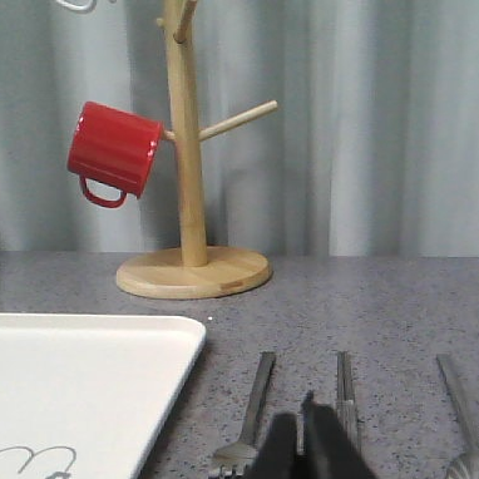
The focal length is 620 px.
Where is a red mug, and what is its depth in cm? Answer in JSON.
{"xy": [114, 143], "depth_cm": 52.4}
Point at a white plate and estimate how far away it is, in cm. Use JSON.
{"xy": [30, 416], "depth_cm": 35.4}
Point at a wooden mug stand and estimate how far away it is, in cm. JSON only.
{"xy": [198, 270], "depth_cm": 59.2}
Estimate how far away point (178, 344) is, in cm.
44.8
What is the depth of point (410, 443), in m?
0.33
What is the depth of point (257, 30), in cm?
61.6
